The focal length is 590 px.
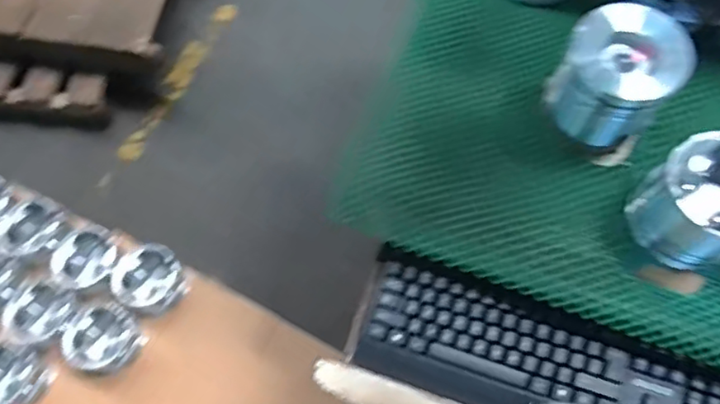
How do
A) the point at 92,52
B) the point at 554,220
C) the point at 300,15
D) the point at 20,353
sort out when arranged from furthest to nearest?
1. the point at 300,15
2. the point at 92,52
3. the point at 20,353
4. the point at 554,220

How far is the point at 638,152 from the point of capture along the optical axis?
0.67 m

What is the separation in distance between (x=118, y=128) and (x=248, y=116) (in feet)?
1.20

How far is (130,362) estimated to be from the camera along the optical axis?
44.70 inches

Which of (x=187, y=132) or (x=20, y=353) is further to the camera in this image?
(x=187, y=132)

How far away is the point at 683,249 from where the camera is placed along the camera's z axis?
60.5cm

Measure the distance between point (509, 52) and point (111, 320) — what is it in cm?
84.3

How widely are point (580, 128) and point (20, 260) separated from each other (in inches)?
40.86

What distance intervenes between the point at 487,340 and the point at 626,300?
157 millimetres

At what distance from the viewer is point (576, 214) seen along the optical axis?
637 millimetres

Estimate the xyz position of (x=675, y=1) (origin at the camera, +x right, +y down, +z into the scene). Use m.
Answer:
(0.370, -0.236, 0.694)

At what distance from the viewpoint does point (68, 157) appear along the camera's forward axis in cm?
159.5

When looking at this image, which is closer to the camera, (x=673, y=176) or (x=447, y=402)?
(x=673, y=176)

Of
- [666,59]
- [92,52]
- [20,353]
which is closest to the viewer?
[666,59]

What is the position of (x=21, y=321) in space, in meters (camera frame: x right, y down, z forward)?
(-0.625, 0.220, 1.091)

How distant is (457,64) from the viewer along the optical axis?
72.8 centimetres

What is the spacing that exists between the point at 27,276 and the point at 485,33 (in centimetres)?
94.7

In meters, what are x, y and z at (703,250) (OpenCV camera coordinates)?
(0.341, 0.048, 0.587)

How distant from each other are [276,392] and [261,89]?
2.796 feet

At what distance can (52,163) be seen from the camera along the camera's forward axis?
1592 mm

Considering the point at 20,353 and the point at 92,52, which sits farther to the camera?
the point at 92,52

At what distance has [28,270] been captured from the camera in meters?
1.14

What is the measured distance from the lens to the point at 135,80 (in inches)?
61.80
